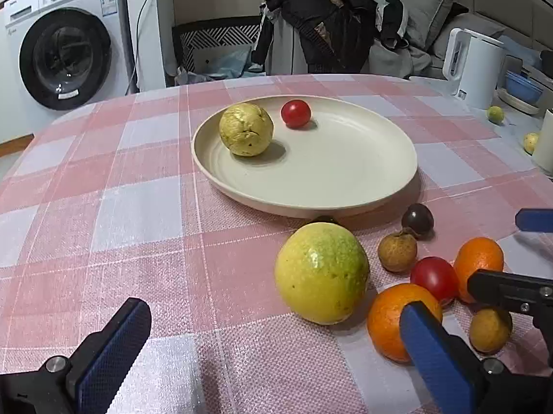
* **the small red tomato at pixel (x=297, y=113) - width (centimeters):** 3.2
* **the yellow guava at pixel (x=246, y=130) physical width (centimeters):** 4.8
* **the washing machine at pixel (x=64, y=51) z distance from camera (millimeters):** 990
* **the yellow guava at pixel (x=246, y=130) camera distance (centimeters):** 23.7
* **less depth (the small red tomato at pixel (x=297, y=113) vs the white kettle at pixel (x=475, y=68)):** small red tomato
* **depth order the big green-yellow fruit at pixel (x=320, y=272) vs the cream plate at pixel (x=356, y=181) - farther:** cream plate
